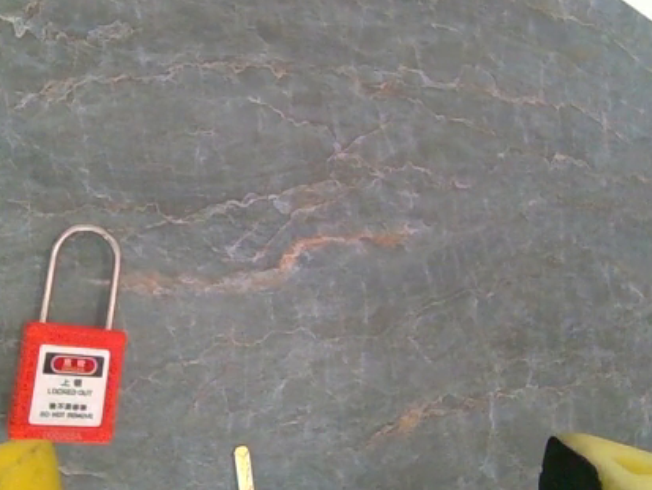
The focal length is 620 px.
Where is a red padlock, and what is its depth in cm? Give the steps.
Location: (68, 364)
Edges: (25, 327), (125, 342)
Size in pixels = sqrt((125 - 25)^2 + (342 - 327)^2) = 101 px
True size: about 3.9 cm
Distance = focal length * true size / size in pixels = 620 * 3.9 / 101 = 23.9 cm
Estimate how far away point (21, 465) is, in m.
0.084
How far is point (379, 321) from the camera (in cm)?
33.9
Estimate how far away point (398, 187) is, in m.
0.355
